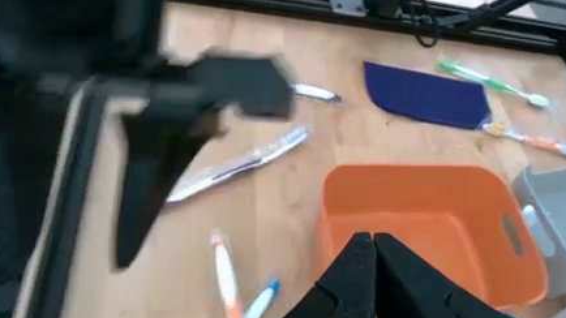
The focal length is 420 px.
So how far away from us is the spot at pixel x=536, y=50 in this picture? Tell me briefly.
About 0.712 meters from the camera.
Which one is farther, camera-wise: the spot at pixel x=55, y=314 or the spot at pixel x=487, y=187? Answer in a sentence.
The farther one is the spot at pixel x=487, y=187.
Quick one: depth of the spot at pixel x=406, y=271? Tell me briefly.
Looks like 0.079 meters.
